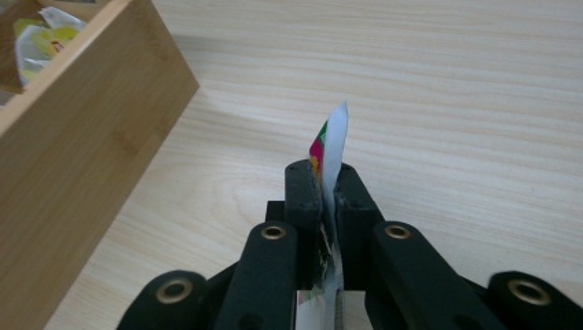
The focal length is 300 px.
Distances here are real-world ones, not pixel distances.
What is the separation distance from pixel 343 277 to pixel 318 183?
0.086 feet

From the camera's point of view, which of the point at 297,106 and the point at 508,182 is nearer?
the point at 508,182

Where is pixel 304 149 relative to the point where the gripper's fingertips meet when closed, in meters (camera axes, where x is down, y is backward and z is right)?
(-0.016, -0.067, -0.001)

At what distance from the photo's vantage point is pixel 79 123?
0.144m

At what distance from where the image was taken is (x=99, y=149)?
0.157m

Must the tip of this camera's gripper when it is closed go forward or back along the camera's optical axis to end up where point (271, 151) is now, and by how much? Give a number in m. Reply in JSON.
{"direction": "forward", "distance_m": 0.070}

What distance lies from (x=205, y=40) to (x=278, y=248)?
236mm

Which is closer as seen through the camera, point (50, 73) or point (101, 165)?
point (50, 73)

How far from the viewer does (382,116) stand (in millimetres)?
182

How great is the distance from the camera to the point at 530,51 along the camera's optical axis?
0.621ft

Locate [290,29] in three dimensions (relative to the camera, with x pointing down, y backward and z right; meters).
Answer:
(-0.110, -0.242, 0.000)

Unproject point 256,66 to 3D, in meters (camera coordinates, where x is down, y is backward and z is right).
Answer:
(-0.074, -0.224, -0.026)

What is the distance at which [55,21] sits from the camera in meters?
0.174

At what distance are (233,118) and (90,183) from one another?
0.296 feet

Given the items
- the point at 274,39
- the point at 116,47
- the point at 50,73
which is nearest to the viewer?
the point at 50,73

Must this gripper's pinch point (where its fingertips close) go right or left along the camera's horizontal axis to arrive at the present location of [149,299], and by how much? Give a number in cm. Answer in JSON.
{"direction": "left", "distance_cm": 3.4}

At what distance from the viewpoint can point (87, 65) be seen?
0.141 meters

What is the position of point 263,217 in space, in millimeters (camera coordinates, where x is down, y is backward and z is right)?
(29, -161, -15)

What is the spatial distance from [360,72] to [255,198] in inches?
4.44

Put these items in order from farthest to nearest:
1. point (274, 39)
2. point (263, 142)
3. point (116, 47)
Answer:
1. point (274, 39)
2. point (263, 142)
3. point (116, 47)

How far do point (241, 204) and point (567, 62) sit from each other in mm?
213

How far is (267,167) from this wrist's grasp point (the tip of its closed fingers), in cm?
6.9

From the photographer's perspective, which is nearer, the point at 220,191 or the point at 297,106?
the point at 220,191

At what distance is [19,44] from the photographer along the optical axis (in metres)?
0.177

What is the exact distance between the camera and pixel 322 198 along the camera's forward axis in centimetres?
8.5

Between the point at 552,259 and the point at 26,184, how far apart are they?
9.02 inches

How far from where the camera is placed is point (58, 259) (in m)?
0.148
